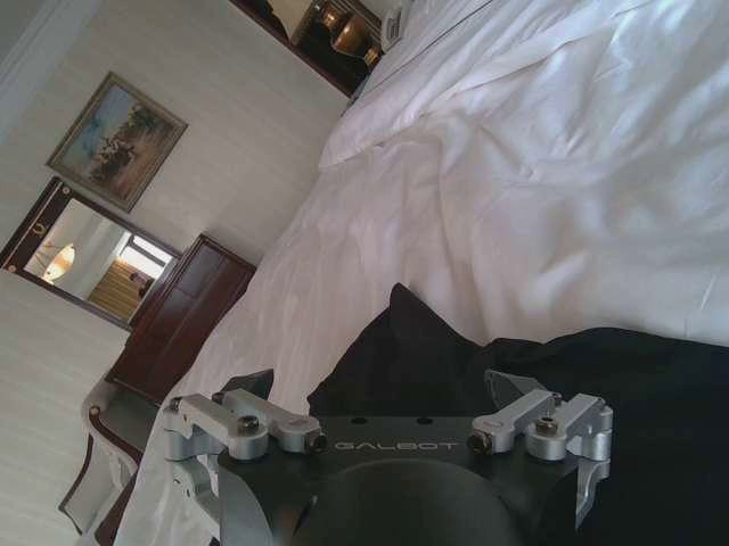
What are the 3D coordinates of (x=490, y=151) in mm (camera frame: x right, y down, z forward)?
(147, -140, 502)

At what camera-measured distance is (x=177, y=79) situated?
329.0cm

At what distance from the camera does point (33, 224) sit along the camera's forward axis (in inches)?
121.32

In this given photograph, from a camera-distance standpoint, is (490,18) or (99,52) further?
(99,52)

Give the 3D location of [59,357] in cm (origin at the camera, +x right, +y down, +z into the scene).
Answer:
(-222.2, 60.7, 327.2)

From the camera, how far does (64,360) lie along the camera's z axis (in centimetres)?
328.4

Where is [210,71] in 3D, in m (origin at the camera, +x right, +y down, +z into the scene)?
(-1.132, -1.550, 3.348)

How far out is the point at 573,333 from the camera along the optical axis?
27.3 centimetres

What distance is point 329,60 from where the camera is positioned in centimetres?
348.6

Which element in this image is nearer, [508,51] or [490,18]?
[508,51]

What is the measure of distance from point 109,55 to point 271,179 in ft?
4.601

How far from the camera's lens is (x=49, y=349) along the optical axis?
324.8 centimetres

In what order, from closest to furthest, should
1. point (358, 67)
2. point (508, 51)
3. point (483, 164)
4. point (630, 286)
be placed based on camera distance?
point (630, 286), point (483, 164), point (508, 51), point (358, 67)

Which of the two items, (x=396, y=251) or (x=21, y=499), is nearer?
(x=396, y=251)

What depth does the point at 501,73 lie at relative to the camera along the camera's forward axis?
2.066 feet

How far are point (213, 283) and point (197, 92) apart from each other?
1.475m

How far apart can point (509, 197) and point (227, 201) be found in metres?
3.351

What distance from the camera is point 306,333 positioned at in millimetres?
711

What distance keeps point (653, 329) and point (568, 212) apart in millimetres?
136

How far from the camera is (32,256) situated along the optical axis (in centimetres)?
312.5

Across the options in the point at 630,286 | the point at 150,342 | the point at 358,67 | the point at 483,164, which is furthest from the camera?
the point at 358,67

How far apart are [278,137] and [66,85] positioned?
4.895ft

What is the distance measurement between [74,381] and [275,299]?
3.066 m
